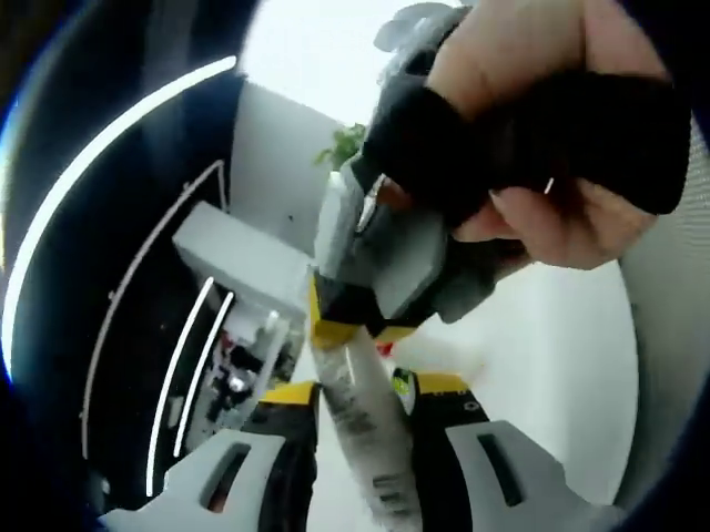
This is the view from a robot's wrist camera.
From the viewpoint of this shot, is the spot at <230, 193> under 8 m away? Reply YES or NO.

YES

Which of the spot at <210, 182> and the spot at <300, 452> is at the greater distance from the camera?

The spot at <210, 182>

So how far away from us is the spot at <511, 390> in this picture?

0.17 m

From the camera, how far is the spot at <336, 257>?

0.07 m

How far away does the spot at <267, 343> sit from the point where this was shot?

3.40 m

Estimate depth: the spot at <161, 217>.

2.13 m

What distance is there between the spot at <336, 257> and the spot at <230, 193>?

4.14 m

